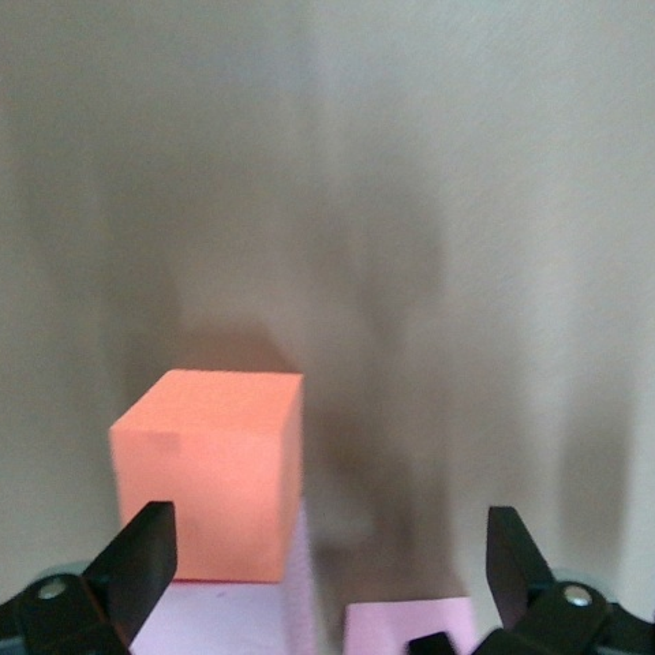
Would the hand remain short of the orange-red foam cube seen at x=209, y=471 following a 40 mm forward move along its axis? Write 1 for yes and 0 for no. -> 0
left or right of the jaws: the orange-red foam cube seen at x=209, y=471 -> left
